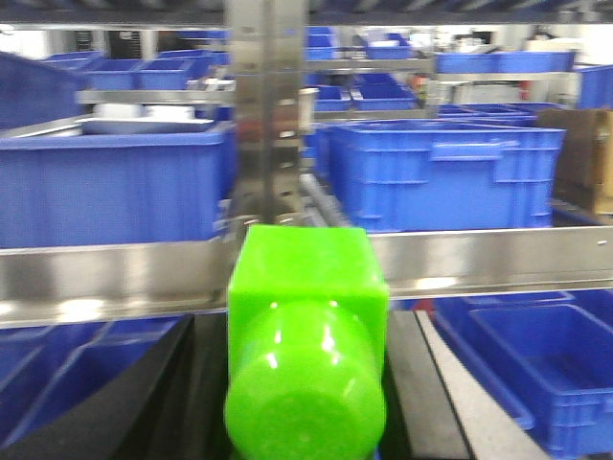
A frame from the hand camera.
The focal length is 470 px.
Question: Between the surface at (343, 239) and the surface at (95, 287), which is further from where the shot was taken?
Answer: The surface at (95, 287).

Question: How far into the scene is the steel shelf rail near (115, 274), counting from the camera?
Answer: 25.6 inches.

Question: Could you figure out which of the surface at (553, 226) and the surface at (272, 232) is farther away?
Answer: The surface at (553, 226).

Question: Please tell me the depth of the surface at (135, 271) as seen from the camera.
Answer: 25.8 inches.

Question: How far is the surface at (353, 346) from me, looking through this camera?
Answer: 3.3 inches.

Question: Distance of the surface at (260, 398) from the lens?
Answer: 3.2 inches.

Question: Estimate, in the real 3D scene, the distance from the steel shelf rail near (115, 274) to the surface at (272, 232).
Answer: 23.3 inches.

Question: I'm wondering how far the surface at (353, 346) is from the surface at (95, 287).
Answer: 25.1 inches.

